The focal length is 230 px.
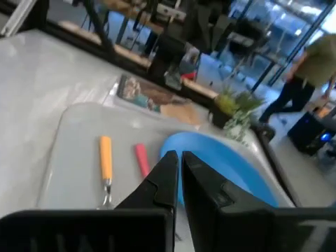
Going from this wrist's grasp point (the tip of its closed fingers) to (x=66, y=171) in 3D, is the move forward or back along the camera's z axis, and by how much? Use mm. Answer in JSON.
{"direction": "forward", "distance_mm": 199}

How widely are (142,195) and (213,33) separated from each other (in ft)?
1.009

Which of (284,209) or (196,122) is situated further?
(196,122)

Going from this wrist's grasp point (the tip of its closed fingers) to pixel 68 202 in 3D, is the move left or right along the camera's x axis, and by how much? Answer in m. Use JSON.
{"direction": "left", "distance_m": 0.129}

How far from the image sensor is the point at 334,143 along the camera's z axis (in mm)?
3499

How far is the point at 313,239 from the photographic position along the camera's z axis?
0.122 ft

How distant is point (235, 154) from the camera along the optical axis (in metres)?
0.497

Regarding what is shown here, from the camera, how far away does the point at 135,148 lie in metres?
0.407

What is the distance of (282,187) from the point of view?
0.541 metres

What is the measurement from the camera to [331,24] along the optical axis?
4.125 metres

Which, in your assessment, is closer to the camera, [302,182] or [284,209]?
[284,209]

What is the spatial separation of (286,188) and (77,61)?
596 millimetres

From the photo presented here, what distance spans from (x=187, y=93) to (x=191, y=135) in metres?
0.245

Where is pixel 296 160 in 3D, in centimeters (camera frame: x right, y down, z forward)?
(173.9, 46.9, 310.2)

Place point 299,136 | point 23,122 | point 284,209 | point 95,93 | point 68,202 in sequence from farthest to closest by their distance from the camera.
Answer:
point 299,136 → point 95,93 → point 23,122 → point 68,202 → point 284,209

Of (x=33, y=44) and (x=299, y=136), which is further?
(x=299, y=136)

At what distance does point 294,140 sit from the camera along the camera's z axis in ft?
11.585

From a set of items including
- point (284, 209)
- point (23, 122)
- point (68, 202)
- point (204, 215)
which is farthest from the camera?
point (23, 122)

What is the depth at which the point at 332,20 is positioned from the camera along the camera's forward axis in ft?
13.423

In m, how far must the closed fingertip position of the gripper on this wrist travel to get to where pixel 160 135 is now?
0.369

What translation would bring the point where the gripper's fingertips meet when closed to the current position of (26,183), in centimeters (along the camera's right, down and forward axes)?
(-18.0, 5.1, 16.0)

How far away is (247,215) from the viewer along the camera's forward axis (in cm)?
4.1

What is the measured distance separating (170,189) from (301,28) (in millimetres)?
5122

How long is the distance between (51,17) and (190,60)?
44.9 cm

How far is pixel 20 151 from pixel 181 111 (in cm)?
38.7

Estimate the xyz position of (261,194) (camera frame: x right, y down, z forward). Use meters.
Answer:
(0.183, 0.135, 0.449)

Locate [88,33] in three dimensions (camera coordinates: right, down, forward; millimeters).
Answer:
(-260, -304, 736)
